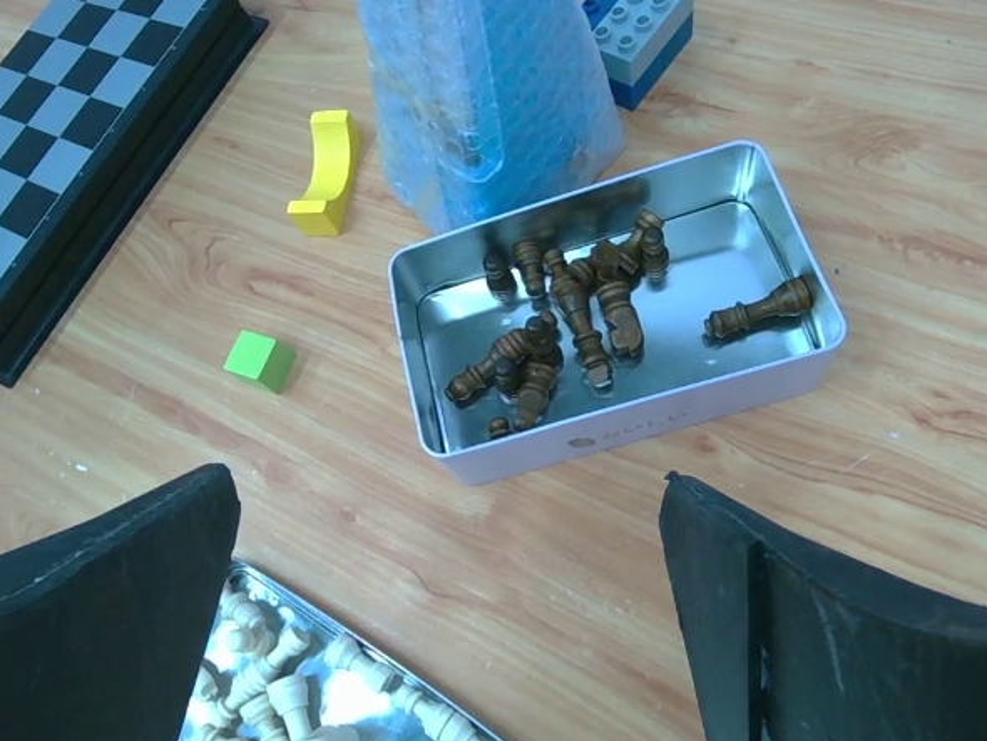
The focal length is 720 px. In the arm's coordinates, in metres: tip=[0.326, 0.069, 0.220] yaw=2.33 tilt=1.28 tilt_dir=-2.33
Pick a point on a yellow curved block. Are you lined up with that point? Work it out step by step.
Yellow curved block: pixel (317, 209)
Going straight down, the gripper lands at: (557, 603)
Gap right in the image ~ -0.126 m
Gap up in the image ~ 0.224 m
Image right, in the arm's axes = (cos(yaw), sin(yaw)) = (cos(2.33), sin(2.33)) = (-0.688, 0.725)
Image up, in the arm's axes = (-sin(yaw), cos(yaw)) = (-0.725, -0.688)
Move = gap right * image right + gap up * image up = -0.126 * (-0.688, 0.725) + 0.224 * (-0.725, -0.688) = (-0.076, -0.245) m
Target = tip + move = (0.326, 0.069) + (-0.076, -0.245) = (0.250, -0.176) m
Distance to move = sqrt((-0.076)**2 + (-0.245)**2) = 0.257 m
Lined up (within 0.02 m)? 0.257 >= 0.02, so no
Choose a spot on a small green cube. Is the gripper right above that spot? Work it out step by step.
Small green cube: pixel (258, 360)
Going straight down, the gripper lands at: (557, 603)
Gap right in the image ~ -0.154 m
Gap up in the image ~ 0.131 m
Image right, in the arm's axes = (cos(yaw), sin(yaw)) = (cos(2.33), sin(2.33)) = (-0.688, 0.725)
Image up, in the arm's axes = (-sin(yaw), cos(yaw)) = (-0.725, -0.688)
Move = gap right * image right + gap up * image up = -0.154 * (-0.688, 0.725) + 0.131 * (-0.725, -0.688) = (0.011, -0.202) m
Target = tip + move = (0.326, 0.069) + (0.011, -0.202) = (0.337, -0.133) m
Distance to move = sqrt(0.011**2 + (-0.202)**2) = 0.202 m
Lined up (within 0.02 m)? 0.202 >= 0.02, so no
